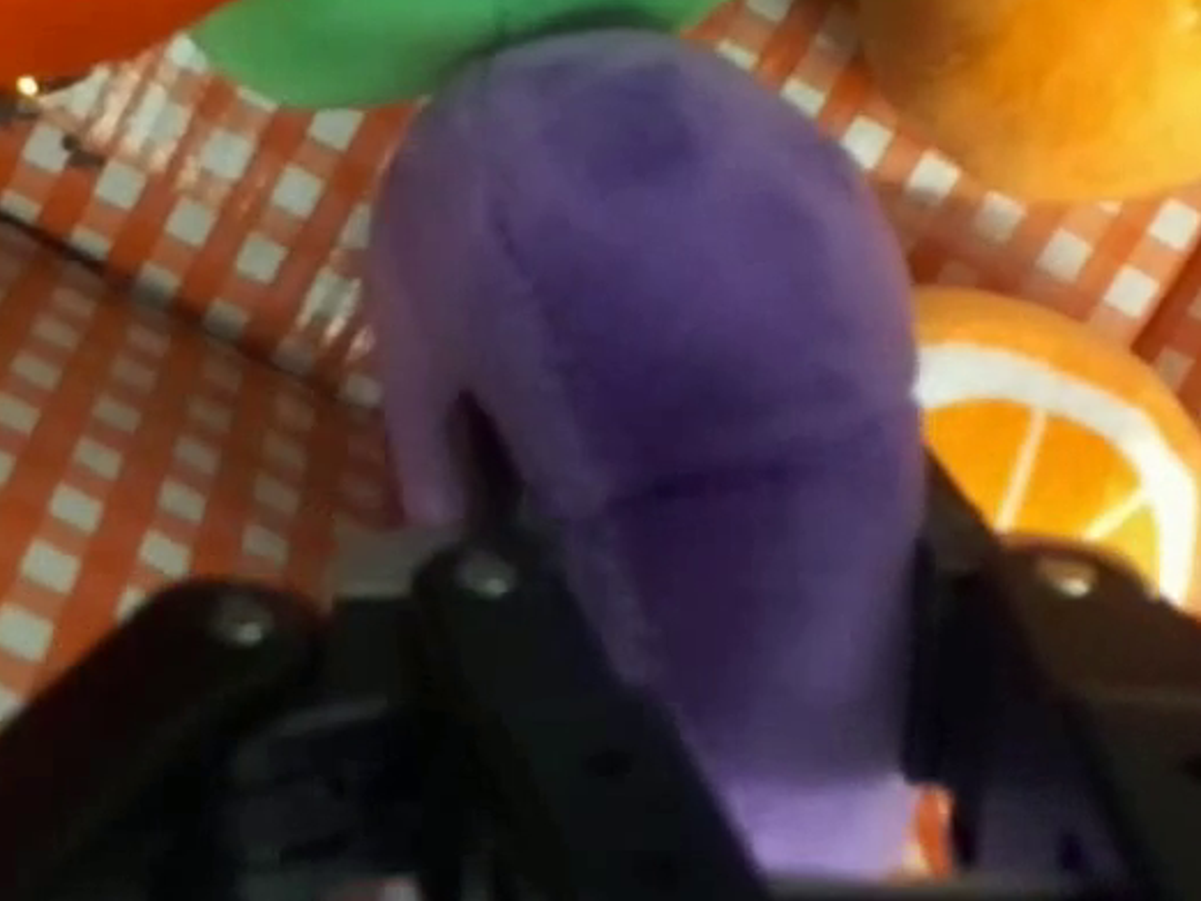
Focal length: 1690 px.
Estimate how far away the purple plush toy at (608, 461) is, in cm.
15.5
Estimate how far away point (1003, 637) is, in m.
0.118
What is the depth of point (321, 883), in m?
0.121
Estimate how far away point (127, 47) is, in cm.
13.3
